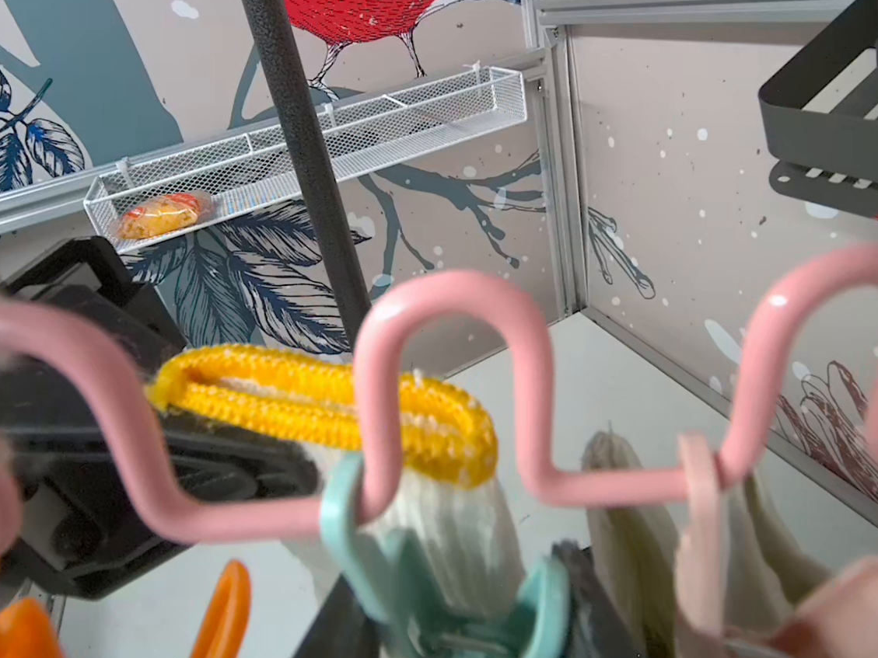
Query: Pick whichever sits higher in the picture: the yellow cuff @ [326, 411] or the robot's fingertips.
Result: The yellow cuff @ [326, 411] is higher in the picture.
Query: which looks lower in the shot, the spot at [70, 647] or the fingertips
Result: In the shot, the spot at [70, 647] appears lower than the fingertips.
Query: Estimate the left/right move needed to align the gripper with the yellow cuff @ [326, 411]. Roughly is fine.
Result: Approximately 3 centimeters to the left.
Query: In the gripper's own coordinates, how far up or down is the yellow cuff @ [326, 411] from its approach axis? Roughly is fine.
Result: It's 2 centimeters up in the gripper's frame.
